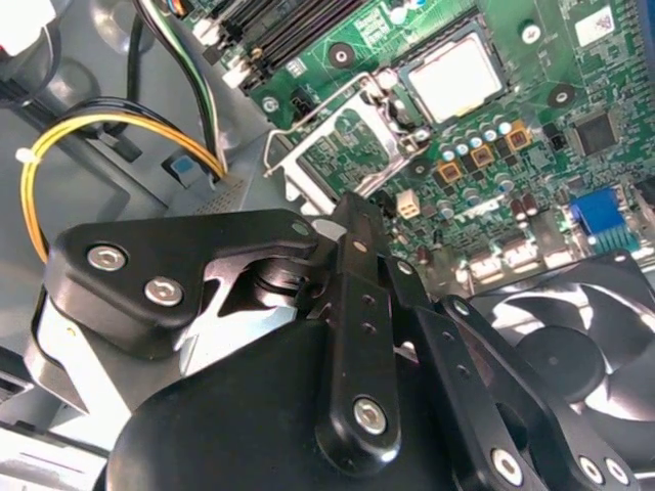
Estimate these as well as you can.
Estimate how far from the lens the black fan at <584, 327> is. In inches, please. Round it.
7 in
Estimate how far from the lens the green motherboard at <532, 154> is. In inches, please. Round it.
8 in
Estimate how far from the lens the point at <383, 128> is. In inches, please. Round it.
8 in
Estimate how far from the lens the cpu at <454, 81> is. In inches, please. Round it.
7 in
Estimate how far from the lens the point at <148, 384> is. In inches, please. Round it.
3 in
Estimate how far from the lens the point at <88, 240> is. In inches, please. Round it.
3 in
